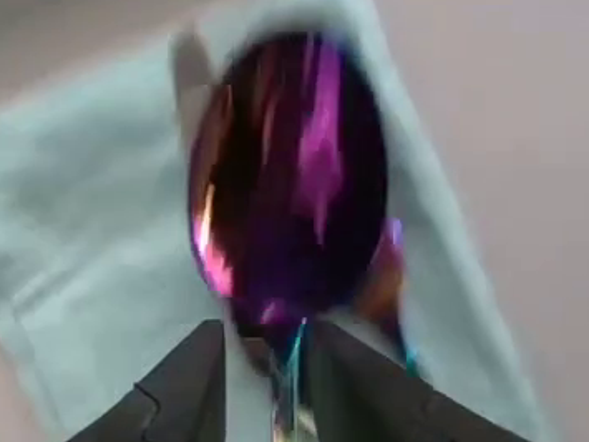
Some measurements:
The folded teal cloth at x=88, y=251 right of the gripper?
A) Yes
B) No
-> B
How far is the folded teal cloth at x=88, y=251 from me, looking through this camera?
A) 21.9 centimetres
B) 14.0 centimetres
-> B
